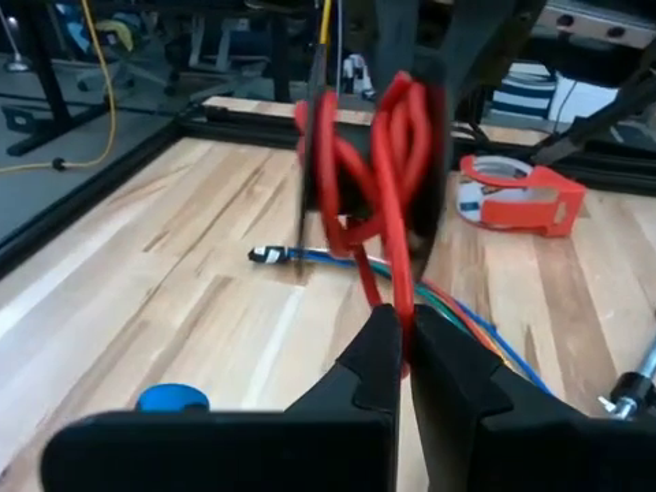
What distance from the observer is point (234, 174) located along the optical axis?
0.590m

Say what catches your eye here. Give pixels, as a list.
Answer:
- red cord (381,151)

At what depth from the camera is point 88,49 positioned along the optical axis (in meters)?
3.196

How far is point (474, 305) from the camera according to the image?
0.394m

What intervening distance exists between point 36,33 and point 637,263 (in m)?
3.054

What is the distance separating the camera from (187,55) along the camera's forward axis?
3125 mm

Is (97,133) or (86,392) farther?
(97,133)

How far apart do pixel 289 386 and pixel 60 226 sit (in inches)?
12.74

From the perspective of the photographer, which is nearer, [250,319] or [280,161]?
[250,319]

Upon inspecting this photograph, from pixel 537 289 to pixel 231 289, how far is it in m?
0.289

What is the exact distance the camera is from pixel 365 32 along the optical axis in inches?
7.09

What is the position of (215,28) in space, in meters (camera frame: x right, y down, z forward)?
(-0.663, -1.287, 2.655)

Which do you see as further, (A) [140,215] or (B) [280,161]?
(B) [280,161]

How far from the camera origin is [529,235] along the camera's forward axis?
483 millimetres

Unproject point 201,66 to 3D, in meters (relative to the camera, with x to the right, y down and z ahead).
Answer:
(-0.783, -1.117, 2.800)

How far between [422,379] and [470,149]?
1.943 ft

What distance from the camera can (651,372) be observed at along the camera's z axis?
0.317 meters

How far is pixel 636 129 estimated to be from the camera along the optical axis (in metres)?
0.675
